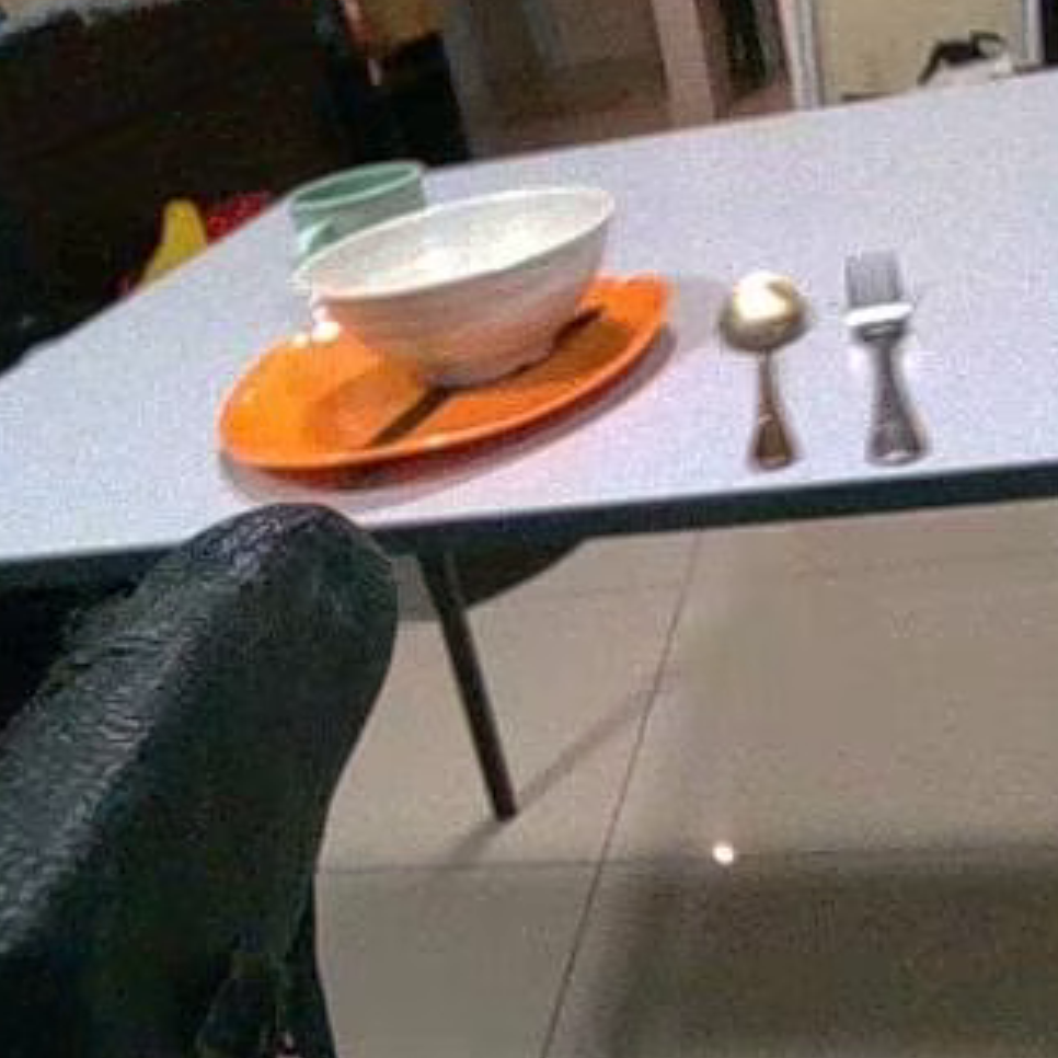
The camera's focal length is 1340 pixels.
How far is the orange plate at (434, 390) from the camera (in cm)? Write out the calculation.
Real span ~ 19.6 cm
Opposite edges: (219, 431), (651, 349)
Span in pixels = sqrt((651 - 219)**2 + (431 - 349)**2) = 440 px
Distance from the camera = focal length * real span / span in pixels = 1340 * 19.6 / 440 = 59.7 cm
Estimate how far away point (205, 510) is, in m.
0.556
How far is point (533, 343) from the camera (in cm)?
59.9
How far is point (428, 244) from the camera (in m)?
0.671
